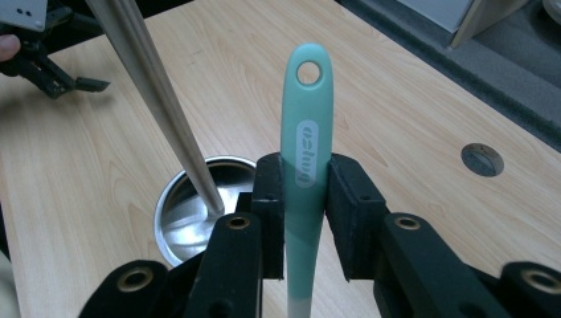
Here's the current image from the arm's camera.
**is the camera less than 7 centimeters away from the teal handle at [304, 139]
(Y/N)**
N

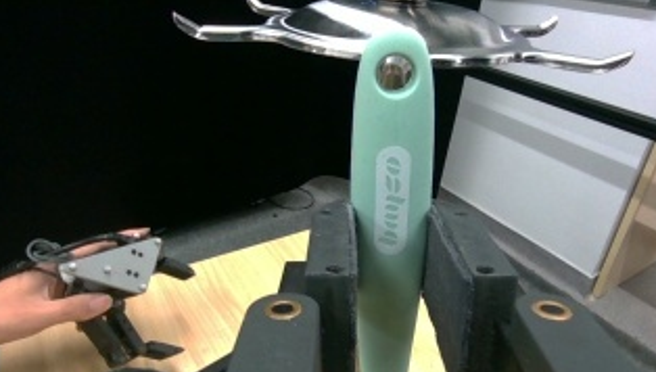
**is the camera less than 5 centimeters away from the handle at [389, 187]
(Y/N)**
N

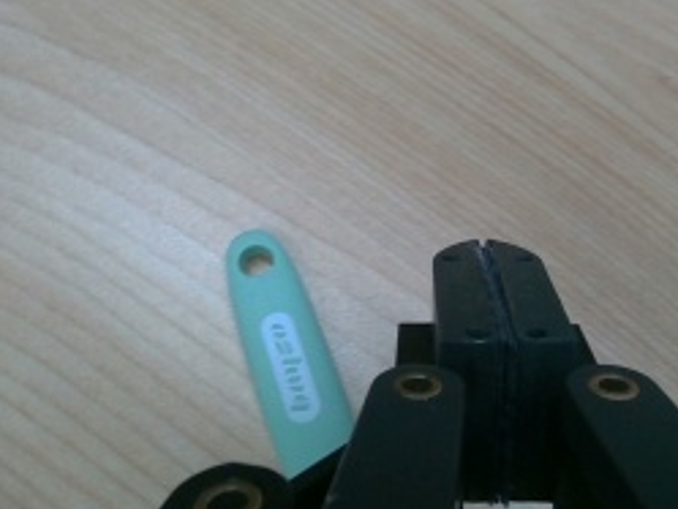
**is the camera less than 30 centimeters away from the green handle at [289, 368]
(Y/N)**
Y

